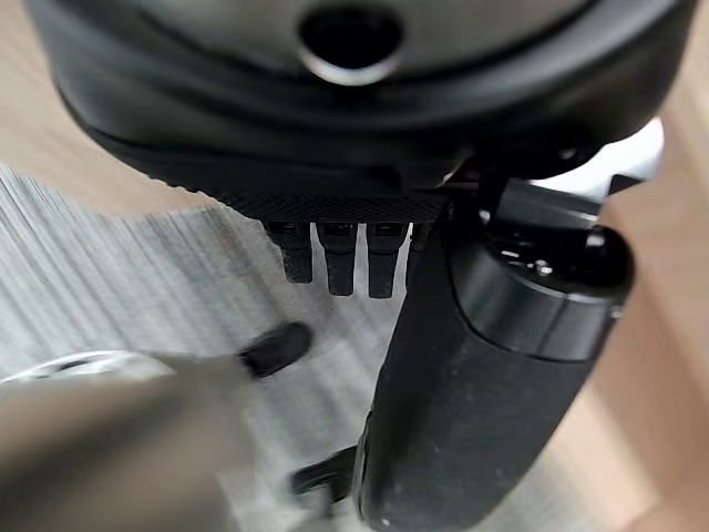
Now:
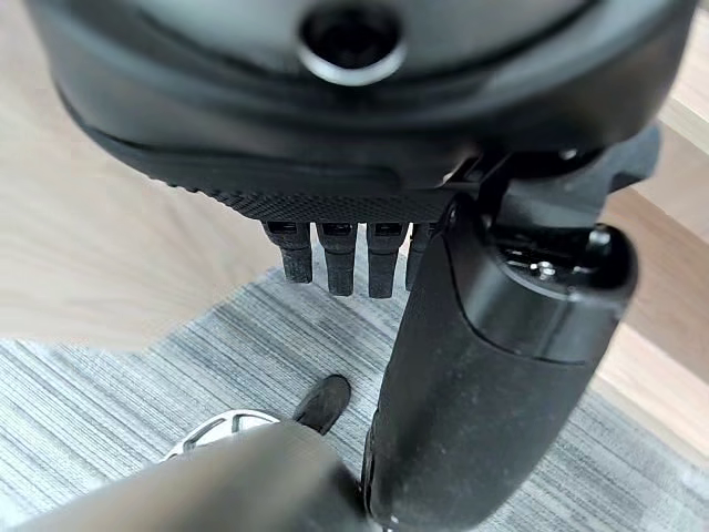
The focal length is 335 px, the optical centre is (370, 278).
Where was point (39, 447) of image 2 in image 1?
out of view
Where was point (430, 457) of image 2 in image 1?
on the gripper
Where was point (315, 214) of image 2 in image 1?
on the gripper
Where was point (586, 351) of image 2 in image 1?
on the gripper
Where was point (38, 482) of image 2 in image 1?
out of view
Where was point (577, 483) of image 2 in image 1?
hidden
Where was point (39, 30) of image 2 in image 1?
on the gripper
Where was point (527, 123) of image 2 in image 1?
on the gripper
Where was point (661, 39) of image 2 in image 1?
on the gripper
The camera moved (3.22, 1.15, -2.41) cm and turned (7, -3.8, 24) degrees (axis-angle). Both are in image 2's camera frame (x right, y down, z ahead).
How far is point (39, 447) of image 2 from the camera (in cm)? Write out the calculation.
In image 1: out of view, so can't triangulate
Depth by eye ≈ 54.3 cm
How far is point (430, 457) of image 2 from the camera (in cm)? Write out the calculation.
In image 1: it moves with the camera, so can't triangulate
Depth by eye ≈ 7.1 cm
